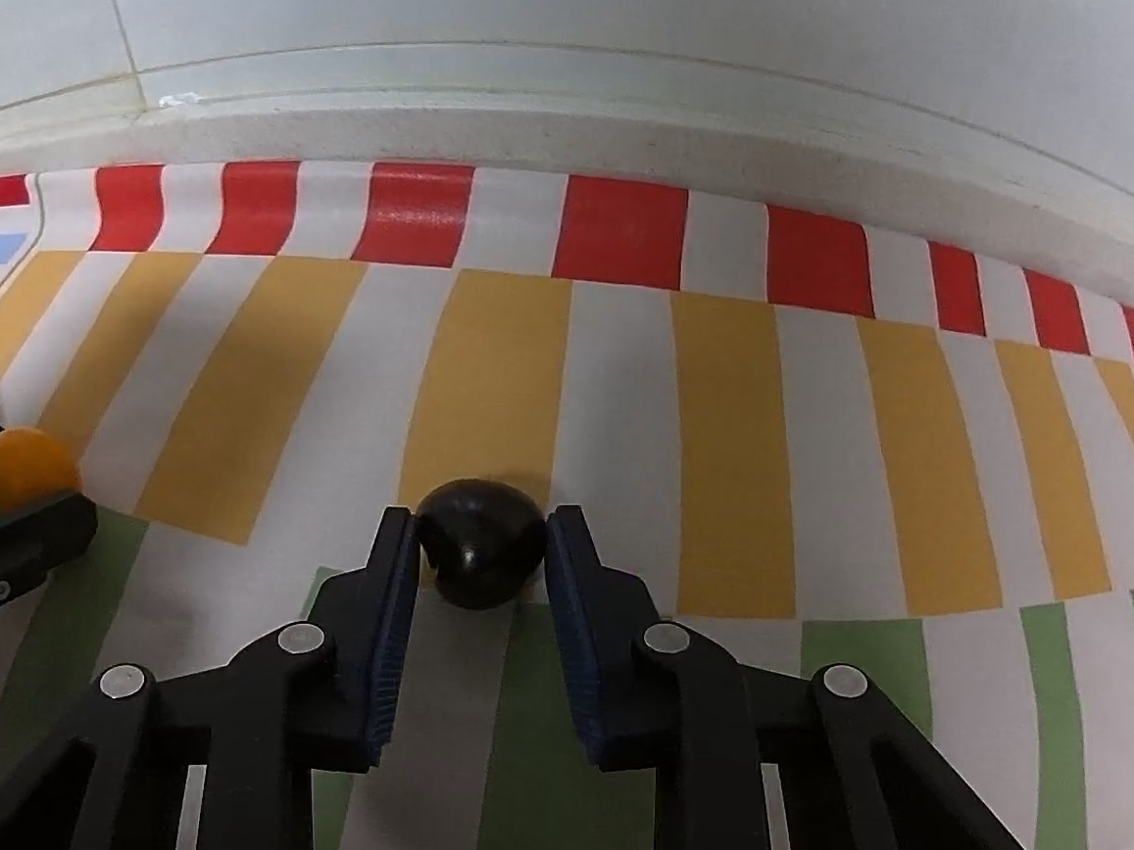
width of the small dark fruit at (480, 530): 25 millimeters
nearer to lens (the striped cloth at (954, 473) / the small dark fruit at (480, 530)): the small dark fruit
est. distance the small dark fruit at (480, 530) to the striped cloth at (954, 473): 148 millimeters
